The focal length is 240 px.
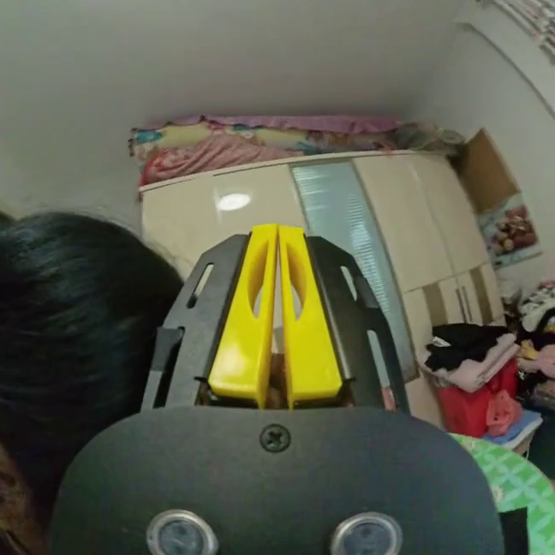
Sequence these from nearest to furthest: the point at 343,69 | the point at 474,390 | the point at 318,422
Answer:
1. the point at 318,422
2. the point at 474,390
3. the point at 343,69

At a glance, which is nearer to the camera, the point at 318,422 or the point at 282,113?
the point at 318,422

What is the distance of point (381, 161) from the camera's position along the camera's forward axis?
1.554 m

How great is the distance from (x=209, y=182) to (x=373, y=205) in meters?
1.114

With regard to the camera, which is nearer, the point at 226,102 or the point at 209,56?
the point at 209,56

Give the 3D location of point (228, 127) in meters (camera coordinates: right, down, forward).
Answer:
(-0.378, -1.130, 1.562)

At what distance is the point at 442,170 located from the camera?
1.617 m

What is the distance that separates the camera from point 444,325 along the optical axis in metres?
1.331

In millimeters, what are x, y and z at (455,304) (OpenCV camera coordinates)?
(1266, 213, 1424)

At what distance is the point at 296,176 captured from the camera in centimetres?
151.4

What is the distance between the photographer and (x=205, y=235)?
137.9 cm

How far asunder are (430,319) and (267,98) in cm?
197.4

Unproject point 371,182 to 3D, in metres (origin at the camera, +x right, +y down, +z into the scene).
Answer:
(0.662, -0.663, 1.514)

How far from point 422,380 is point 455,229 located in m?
1.147

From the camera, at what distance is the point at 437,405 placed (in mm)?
1250

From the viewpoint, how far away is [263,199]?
4.802 ft

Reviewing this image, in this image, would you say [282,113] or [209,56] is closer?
[209,56]

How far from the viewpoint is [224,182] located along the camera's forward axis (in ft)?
4.799

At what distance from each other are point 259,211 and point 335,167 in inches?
25.44

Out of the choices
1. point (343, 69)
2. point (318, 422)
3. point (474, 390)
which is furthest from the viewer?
point (343, 69)

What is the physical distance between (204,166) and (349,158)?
1.045 m

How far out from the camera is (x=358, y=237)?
1473 millimetres

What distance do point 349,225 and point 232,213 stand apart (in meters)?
0.751
